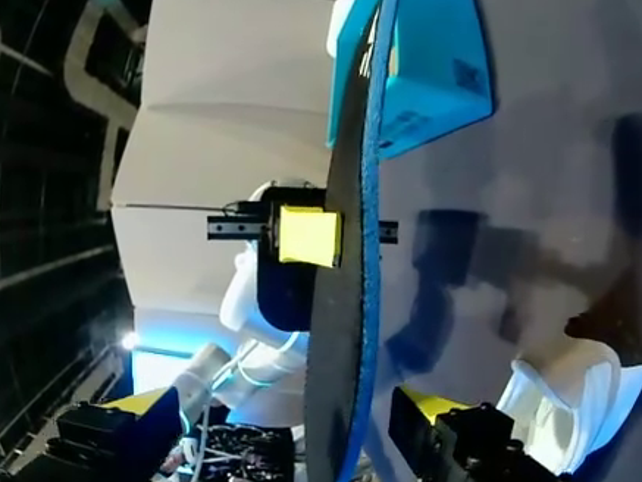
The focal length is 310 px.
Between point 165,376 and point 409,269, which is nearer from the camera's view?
point 409,269

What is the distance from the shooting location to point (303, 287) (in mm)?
231

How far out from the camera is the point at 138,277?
1698mm

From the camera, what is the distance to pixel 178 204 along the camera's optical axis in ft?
4.940

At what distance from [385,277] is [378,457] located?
0.380m

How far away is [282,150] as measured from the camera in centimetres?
169.3

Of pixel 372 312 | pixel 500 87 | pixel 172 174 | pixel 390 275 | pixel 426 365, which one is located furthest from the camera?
pixel 172 174

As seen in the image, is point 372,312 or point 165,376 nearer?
point 372,312

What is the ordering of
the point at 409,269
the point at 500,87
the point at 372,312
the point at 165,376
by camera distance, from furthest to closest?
the point at 165,376 > the point at 409,269 > the point at 500,87 > the point at 372,312

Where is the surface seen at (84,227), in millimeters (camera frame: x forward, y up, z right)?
(4194, 370, -4027)

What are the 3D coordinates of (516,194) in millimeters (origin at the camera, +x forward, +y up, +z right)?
(297, 58, 221)

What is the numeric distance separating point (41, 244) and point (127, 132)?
2.753 m

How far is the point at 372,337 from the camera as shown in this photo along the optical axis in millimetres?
83

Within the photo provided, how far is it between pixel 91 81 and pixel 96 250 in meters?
3.065

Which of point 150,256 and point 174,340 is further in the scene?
point 174,340

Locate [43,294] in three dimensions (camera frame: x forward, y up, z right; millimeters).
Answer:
(3287, -689, -4254)

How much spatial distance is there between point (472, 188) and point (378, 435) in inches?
19.36

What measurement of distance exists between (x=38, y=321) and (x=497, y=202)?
547.3 cm

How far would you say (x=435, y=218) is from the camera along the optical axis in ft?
1.549

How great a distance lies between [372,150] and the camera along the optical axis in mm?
93

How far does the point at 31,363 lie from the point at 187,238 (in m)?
4.311

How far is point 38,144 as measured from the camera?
284.6 centimetres

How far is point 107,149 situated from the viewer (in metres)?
4.449
